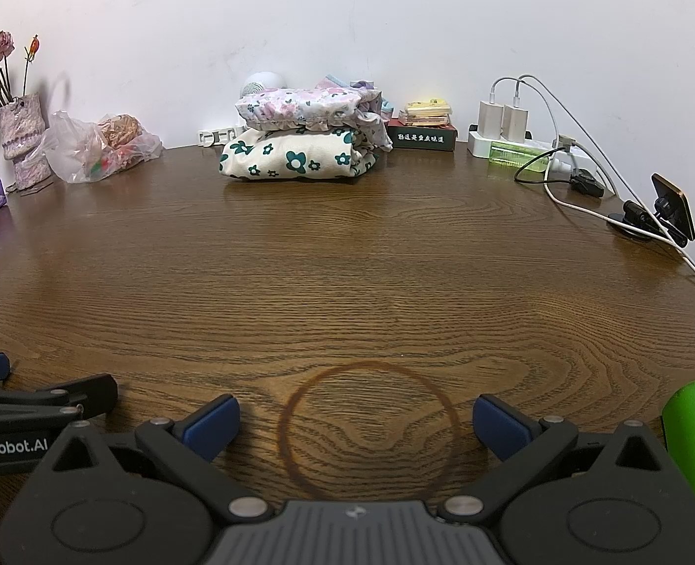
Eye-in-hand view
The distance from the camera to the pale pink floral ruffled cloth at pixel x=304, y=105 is 34.2 cm.
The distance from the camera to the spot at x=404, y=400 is 15.7 cm.
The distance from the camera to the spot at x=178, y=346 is 18.8 cm.
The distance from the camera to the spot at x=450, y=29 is 50.0 cm.
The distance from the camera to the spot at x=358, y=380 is 16.8 cm.
